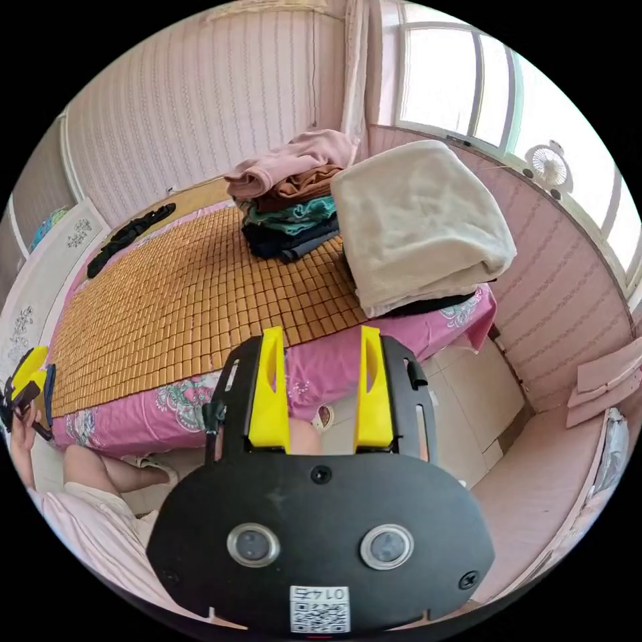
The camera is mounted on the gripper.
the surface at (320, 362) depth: 45 centimetres
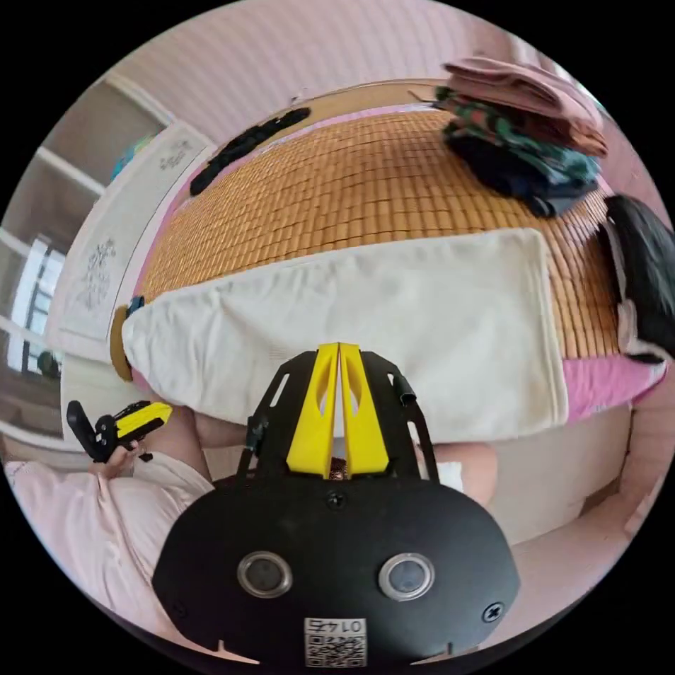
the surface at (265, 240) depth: 48 centimetres
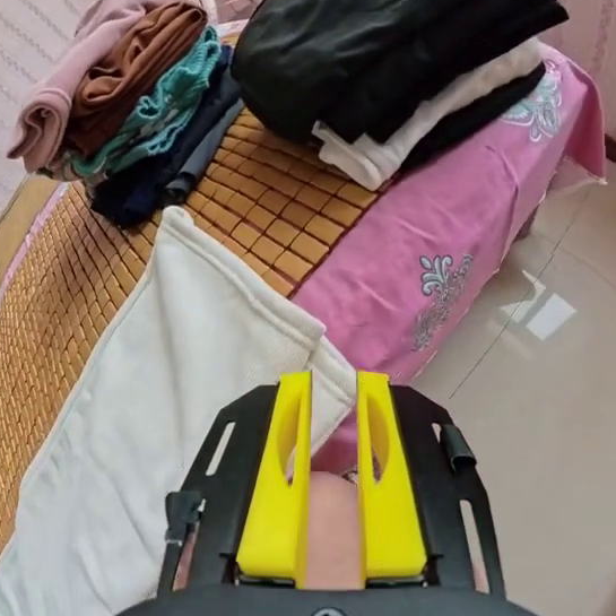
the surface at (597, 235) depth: 87 centimetres
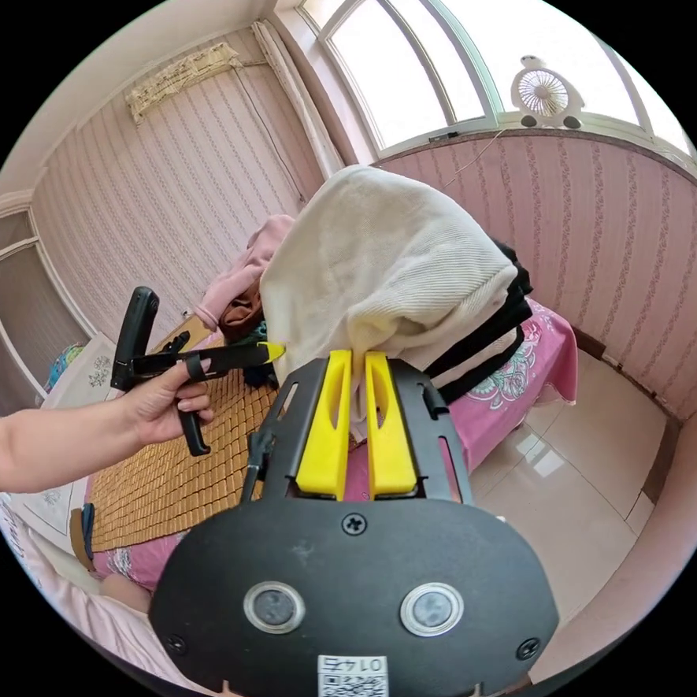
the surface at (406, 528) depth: 4 centimetres
